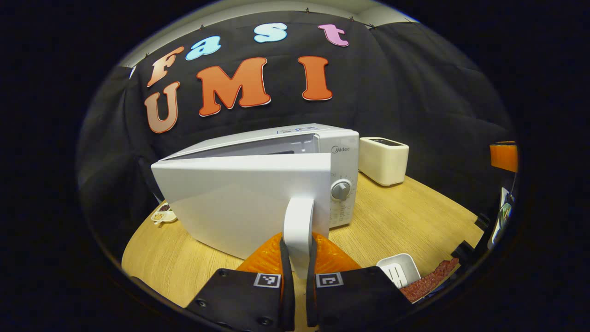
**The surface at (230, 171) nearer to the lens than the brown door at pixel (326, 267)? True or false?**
This image doesn't seem to have a brown door in it.

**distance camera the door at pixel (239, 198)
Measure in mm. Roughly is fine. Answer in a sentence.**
The camera is 158mm from the door at pixel (239, 198).

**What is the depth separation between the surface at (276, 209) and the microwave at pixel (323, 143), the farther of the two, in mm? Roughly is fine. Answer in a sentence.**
The microwave at pixel (323, 143) is farther by 93mm.

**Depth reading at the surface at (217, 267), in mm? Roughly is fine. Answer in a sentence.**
I'd say 235mm.

